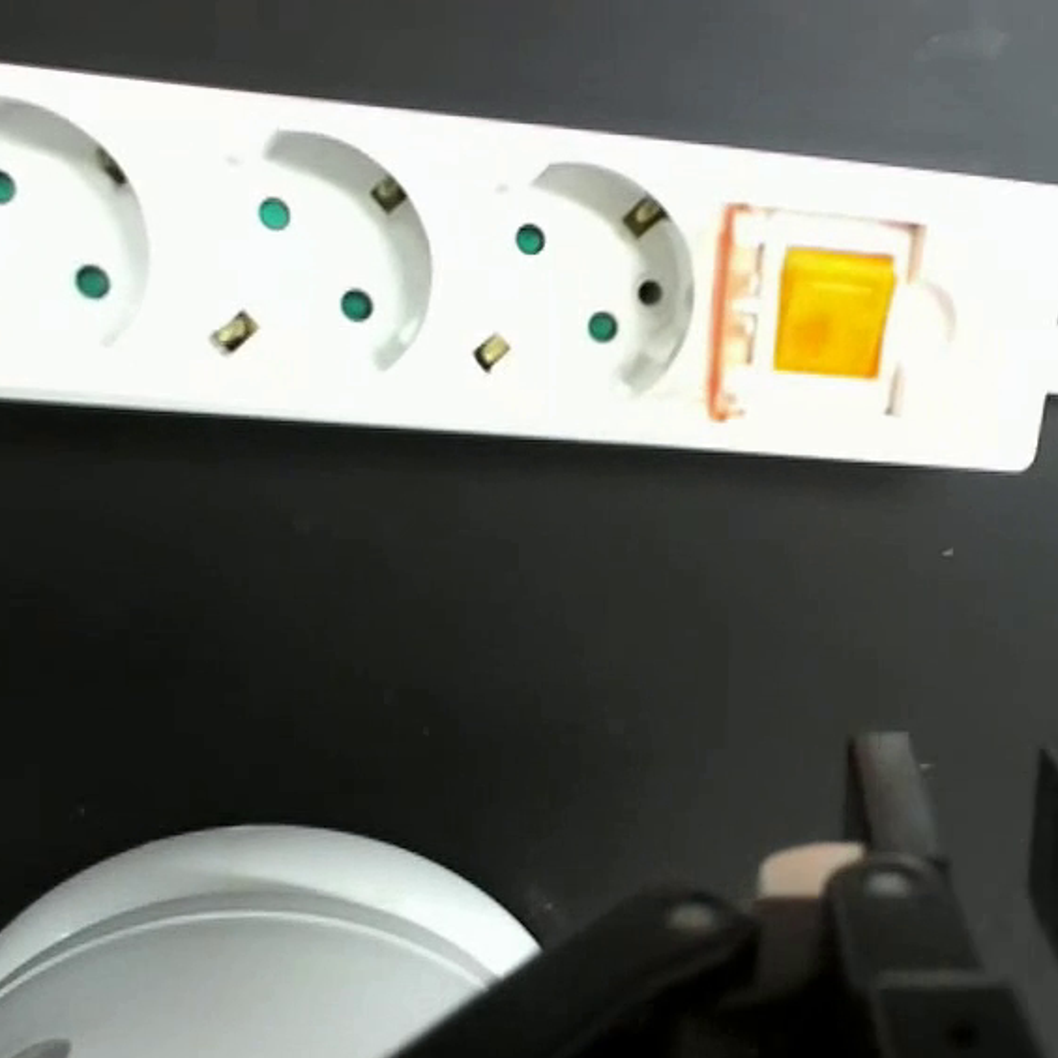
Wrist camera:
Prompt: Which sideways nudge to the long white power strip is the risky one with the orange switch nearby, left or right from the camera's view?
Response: Right

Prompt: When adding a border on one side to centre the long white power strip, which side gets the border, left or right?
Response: Left

